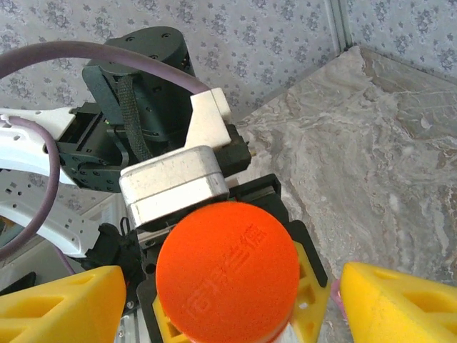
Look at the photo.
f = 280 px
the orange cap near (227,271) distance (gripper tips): 5 mm
